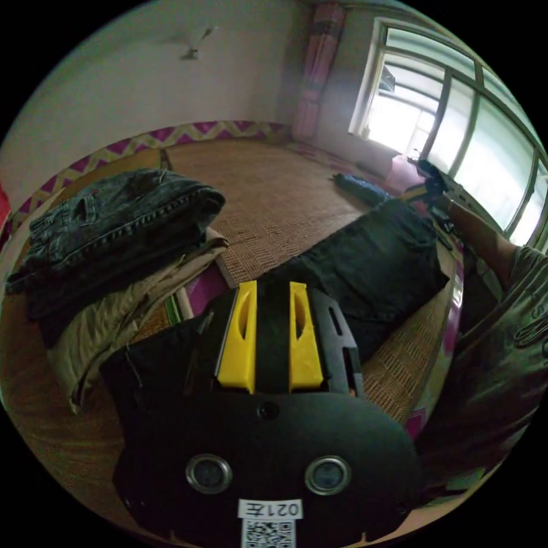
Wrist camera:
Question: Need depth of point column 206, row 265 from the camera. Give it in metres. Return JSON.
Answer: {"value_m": 0.328}

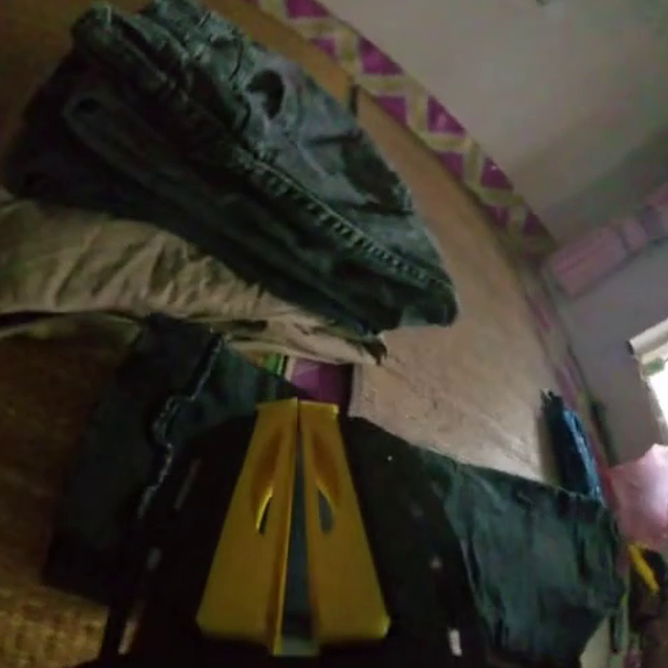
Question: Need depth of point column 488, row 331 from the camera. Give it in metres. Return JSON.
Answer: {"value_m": 0.922}

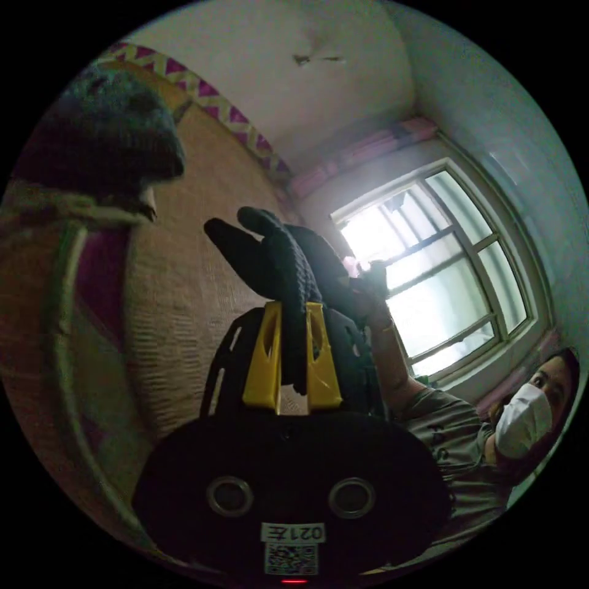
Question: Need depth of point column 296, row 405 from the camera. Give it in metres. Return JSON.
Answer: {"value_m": 0.412}

